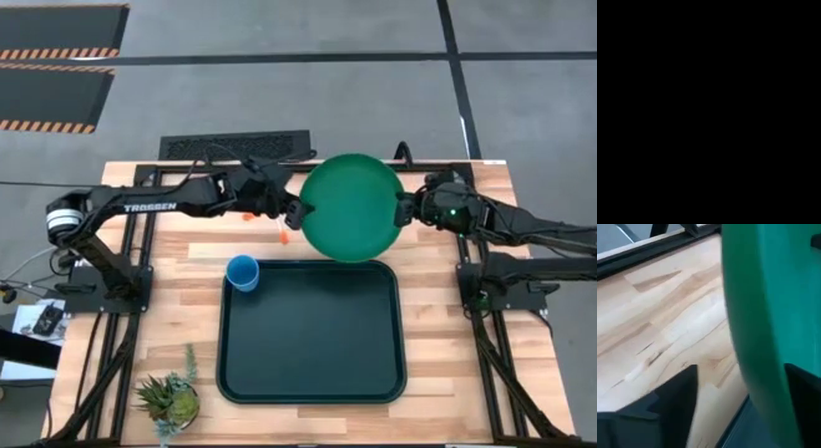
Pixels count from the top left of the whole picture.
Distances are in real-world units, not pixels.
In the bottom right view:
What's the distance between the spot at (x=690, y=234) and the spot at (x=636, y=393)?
34.6 cm
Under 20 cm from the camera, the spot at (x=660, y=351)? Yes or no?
no
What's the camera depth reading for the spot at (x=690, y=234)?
43.9 cm
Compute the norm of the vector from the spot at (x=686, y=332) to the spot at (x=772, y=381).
25.8 cm
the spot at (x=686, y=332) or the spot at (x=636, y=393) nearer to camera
the spot at (x=636, y=393)
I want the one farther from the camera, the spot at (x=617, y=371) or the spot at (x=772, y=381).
the spot at (x=617, y=371)
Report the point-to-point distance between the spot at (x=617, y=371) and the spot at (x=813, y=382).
24.8 cm
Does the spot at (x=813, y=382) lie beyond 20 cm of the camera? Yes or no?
no
